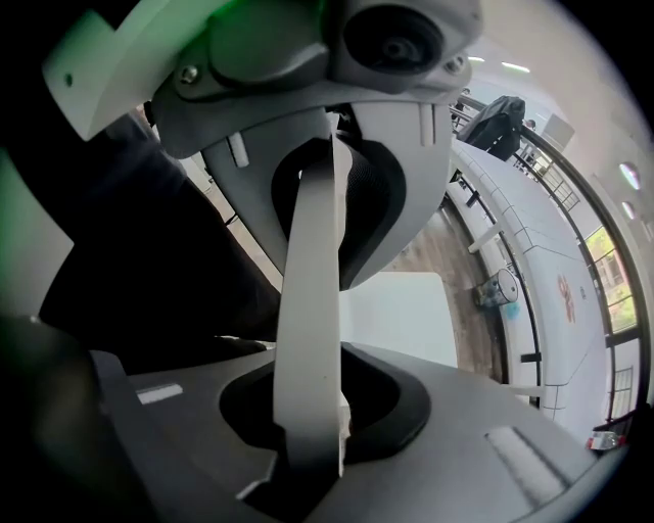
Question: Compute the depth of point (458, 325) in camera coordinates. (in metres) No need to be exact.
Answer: 0.77 m.

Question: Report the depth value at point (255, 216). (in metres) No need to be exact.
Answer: 0.06 m.

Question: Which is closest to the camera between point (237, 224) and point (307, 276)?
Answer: Point (307, 276).

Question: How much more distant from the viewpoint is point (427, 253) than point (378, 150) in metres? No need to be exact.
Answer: 0.96 m.

